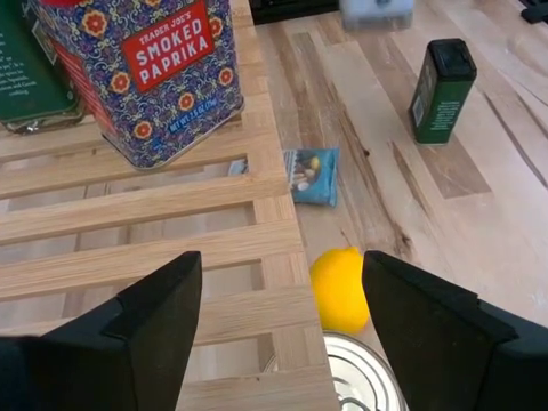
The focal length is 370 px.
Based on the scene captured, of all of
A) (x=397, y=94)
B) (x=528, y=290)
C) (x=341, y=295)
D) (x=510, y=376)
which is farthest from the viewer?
(x=397, y=94)

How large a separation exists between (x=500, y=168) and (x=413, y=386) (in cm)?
35.3

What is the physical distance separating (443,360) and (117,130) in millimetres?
134

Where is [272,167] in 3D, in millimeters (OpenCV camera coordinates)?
(-1, -17, 162)

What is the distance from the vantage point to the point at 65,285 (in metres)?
0.134

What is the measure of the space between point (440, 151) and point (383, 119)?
0.071m

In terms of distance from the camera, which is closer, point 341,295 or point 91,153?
point 91,153

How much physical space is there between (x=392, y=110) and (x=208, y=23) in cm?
32.9

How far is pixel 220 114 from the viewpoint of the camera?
17.5 cm

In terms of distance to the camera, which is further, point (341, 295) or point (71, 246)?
point (71, 246)

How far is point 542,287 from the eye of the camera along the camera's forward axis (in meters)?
0.302

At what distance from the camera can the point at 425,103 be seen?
1.209 ft

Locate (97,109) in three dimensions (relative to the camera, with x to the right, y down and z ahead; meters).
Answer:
(-0.071, -0.039, 0.143)

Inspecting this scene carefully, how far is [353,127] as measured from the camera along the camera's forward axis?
41.9 centimetres

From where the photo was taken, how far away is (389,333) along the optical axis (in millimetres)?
92

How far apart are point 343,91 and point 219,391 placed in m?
0.407

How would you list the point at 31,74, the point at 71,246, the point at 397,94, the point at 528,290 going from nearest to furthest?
the point at 31,74 < the point at 528,290 < the point at 71,246 < the point at 397,94

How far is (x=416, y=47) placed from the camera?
1.636 ft

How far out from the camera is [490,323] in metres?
0.066

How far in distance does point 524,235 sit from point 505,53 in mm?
270

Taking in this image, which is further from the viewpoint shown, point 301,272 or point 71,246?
point 71,246

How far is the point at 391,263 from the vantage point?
0.316ft

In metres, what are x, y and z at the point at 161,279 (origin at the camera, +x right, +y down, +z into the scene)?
(-0.027, 0.017, 0.085)
